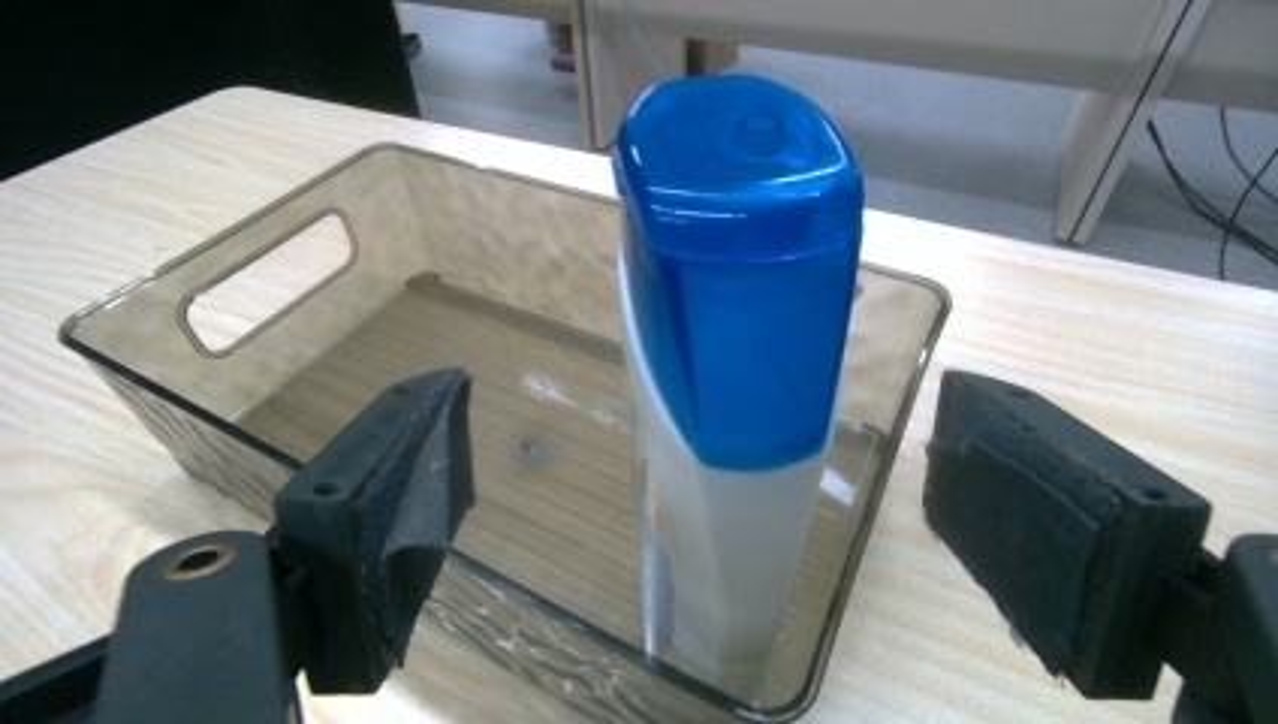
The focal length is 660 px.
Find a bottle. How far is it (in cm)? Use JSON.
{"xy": [733, 161], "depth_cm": 8.7}
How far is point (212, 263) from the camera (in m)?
0.258
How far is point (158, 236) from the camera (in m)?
0.405
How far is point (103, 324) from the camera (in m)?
0.229
